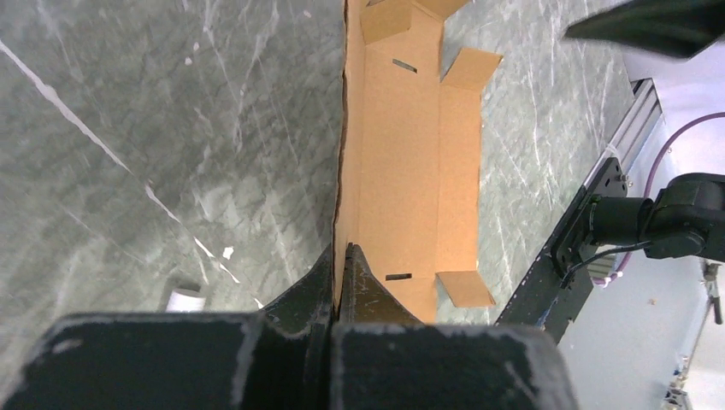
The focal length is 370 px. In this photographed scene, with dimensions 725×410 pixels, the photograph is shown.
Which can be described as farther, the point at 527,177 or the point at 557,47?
the point at 557,47

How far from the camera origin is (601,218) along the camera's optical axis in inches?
18.11

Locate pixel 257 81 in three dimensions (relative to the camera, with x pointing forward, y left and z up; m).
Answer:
(0.248, 0.070, 0.085)

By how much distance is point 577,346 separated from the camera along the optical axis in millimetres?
489

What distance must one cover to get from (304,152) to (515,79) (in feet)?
0.88

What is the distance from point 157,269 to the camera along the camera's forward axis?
21.9cm

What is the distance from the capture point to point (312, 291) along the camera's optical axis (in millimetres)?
93

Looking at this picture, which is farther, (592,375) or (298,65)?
(592,375)

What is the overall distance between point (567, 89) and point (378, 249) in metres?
0.35

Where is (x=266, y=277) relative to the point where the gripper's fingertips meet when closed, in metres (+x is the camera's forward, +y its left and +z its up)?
(0.107, 0.060, -0.031)

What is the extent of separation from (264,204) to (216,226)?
0.114 ft

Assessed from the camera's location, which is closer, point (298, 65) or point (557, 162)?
point (298, 65)

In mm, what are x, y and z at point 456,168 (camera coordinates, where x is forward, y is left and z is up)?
(337, -86, 35)

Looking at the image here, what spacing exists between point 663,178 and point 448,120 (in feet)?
1.77

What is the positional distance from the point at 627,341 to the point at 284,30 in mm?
665

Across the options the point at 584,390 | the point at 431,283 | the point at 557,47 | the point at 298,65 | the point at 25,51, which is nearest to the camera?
the point at 25,51

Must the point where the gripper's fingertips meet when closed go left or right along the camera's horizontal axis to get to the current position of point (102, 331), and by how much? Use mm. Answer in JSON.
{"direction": "left", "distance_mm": 17}

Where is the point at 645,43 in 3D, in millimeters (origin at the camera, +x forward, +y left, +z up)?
(242, -189, 109)

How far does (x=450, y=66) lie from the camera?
0.34 meters

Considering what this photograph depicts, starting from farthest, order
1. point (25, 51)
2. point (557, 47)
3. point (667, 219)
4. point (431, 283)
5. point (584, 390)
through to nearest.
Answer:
point (584, 390) > point (557, 47) > point (667, 219) > point (431, 283) > point (25, 51)

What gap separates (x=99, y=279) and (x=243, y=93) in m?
0.14

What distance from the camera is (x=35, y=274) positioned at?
189 mm

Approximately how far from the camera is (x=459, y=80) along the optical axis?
1.098 ft

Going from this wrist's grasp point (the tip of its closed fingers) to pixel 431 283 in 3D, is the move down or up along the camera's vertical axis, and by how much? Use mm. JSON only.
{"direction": "down", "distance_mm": 49}

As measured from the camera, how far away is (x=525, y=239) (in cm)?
42.0

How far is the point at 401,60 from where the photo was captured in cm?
30.6

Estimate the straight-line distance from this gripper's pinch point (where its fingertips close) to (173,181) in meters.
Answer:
0.13
